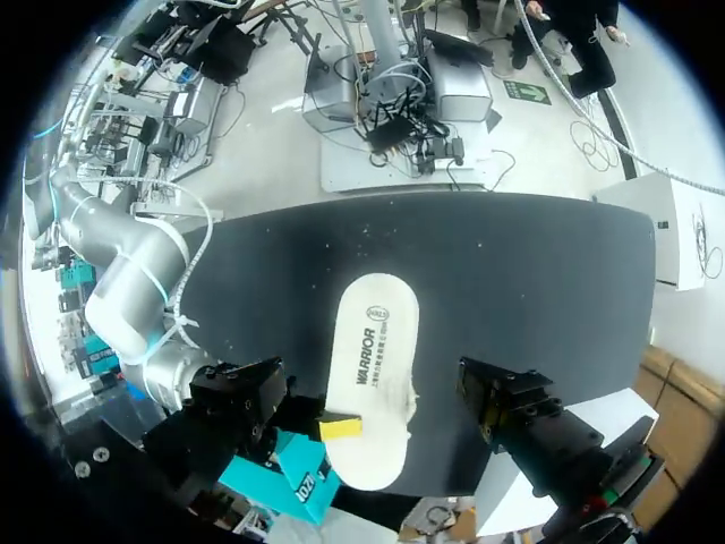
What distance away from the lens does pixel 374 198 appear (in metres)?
0.355

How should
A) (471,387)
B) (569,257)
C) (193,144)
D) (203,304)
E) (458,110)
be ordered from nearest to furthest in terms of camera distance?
(471,387)
(569,257)
(203,304)
(458,110)
(193,144)

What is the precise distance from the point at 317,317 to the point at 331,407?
0.220 metres

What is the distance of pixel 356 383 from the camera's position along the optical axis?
0.192m

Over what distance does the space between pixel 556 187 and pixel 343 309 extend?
1263 millimetres

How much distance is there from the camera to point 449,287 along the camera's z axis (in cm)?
34.6

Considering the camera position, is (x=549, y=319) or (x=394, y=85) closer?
(x=549, y=319)

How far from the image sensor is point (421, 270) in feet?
1.155

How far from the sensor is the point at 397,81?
74.0cm

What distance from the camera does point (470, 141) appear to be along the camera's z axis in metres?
0.863

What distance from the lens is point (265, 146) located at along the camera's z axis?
1.159 metres

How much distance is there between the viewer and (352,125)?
920 millimetres

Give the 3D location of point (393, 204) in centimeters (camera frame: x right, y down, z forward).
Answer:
(3.0, -11.6, 34.9)

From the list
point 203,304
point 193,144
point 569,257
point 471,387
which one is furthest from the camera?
point 193,144

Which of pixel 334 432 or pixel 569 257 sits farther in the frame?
pixel 569 257

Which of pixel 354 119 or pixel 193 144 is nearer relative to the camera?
pixel 354 119

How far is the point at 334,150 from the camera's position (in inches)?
39.26

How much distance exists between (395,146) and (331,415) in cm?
103.7

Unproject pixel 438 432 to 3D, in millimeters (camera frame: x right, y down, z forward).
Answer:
(126, 291, 381)

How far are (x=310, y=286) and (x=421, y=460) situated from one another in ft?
1.413

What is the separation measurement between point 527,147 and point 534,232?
97.7 cm

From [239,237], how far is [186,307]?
11.56 inches

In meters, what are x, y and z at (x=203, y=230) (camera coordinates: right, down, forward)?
(-0.397, -0.118, 0.445)
